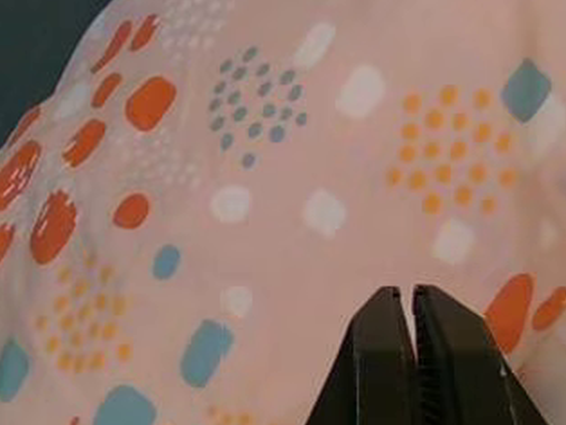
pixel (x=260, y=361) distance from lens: 12.0 in
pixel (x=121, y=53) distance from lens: 16.4 in
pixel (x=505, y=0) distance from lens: 12.1 in
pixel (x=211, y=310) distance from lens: 12.4 in
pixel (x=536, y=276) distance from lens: 12.3 in
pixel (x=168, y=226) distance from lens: 13.1 in
